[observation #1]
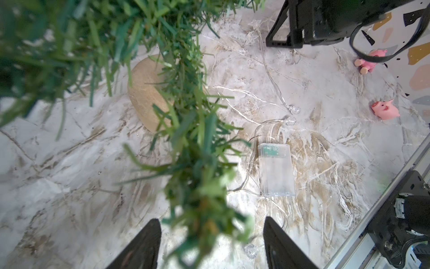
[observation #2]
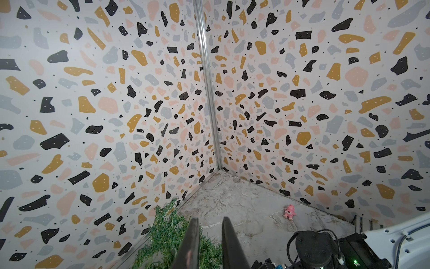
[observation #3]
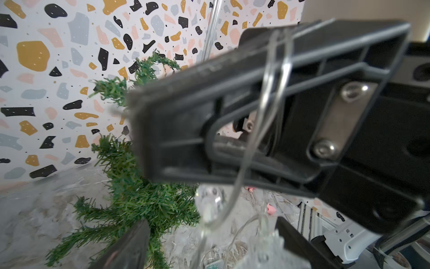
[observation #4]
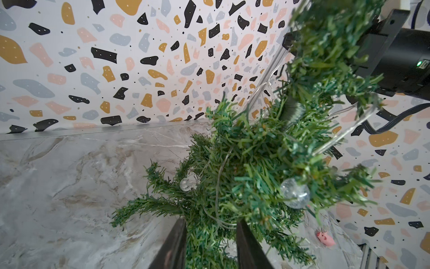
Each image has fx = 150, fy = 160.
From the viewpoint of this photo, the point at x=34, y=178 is 0.319 m away.
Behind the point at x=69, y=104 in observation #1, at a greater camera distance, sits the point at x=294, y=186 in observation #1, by 0.056 m.
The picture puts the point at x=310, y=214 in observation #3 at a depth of 0.684 m.
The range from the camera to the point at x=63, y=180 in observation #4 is 0.336 m.
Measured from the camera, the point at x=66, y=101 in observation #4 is 0.387 m away.
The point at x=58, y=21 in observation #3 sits 0.362 m from the camera.
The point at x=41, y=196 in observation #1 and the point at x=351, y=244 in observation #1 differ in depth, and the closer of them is the point at x=41, y=196 in observation #1.
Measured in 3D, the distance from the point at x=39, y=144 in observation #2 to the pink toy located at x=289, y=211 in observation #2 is 0.926 m.
